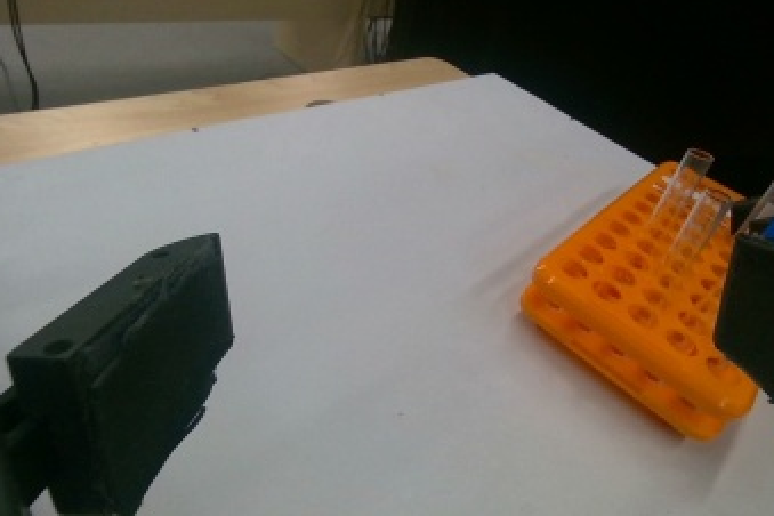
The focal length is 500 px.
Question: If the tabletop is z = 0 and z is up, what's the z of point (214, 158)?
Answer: around 0.000m

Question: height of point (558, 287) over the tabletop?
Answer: around 0.045m

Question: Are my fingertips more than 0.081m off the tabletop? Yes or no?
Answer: yes

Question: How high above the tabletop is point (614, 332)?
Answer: around 0.043m

